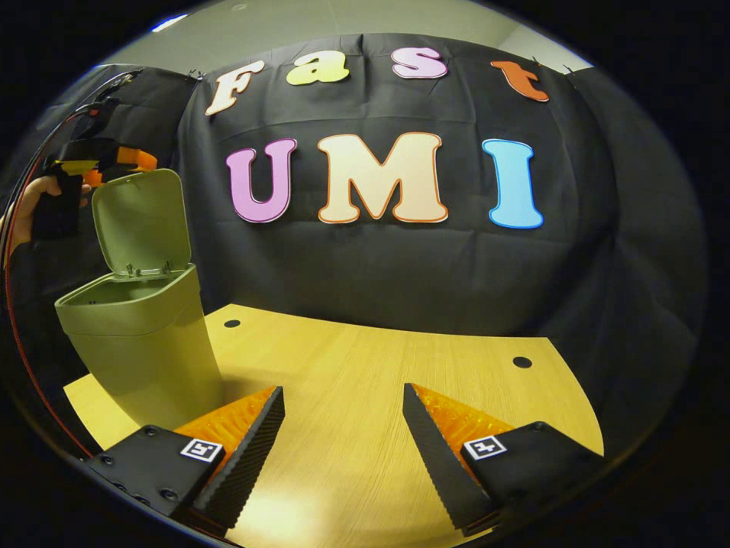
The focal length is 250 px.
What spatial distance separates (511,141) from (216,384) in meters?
0.948

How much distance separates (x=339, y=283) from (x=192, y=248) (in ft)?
2.125

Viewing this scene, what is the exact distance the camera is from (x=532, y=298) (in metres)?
0.613

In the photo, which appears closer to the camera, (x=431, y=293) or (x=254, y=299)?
(x=431, y=293)

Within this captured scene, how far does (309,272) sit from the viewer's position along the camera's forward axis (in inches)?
29.04

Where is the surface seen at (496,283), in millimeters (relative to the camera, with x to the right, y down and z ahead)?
(365, 19, 627)

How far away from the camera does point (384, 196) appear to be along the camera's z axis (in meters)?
0.634

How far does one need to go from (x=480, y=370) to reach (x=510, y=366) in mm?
90

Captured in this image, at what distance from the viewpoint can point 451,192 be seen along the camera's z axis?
599 mm

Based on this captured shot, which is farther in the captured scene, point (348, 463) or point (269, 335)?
point (269, 335)

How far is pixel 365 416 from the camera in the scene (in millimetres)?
357

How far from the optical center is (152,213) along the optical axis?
0.884ft

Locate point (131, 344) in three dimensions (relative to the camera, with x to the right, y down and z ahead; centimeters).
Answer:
(-24.3, 7.6, 16.6)

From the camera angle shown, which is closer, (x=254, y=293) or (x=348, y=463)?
(x=348, y=463)

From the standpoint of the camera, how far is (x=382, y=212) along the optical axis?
646 mm

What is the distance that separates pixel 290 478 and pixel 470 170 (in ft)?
2.655

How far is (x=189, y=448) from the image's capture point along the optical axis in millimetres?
50

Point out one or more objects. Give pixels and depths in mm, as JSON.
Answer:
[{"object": "tabletop", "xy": [376, 396], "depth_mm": 413}]
